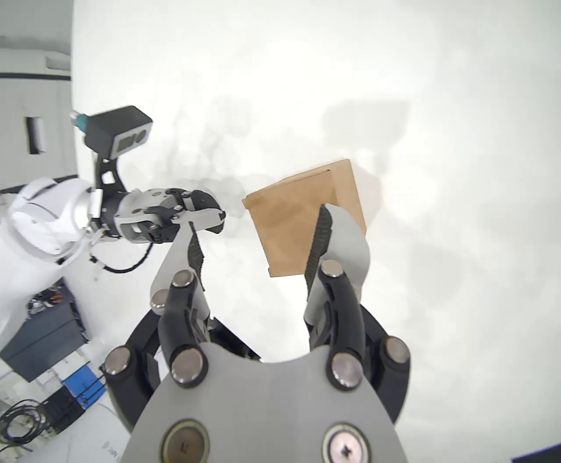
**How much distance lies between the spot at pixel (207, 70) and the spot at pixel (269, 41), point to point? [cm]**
My estimate is 9.1 centimetres.

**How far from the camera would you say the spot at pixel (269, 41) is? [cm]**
The spot at pixel (269, 41) sits about 20.8 centimetres away.

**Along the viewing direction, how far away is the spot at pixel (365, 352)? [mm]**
Its depth is about 66 millimetres.

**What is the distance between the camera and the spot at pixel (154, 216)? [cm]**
Approximately 23.1 centimetres.

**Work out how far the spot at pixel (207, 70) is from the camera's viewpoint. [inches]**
I'd say 10.0 inches.

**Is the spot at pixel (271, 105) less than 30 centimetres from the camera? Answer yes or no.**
Yes.

